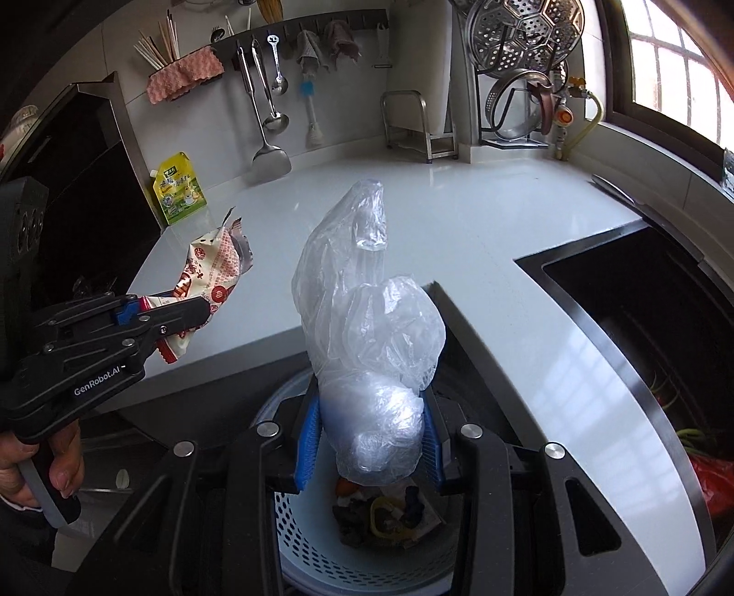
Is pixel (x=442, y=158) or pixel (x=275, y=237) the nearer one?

Pixel (x=275, y=237)

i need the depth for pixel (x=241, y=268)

19.1 centimetres

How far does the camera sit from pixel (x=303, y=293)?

11.0 centimetres

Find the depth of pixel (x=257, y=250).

37.6 centimetres

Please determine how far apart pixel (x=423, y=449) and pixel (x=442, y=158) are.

64.1 centimetres

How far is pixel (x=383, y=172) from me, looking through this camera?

53.4 centimetres

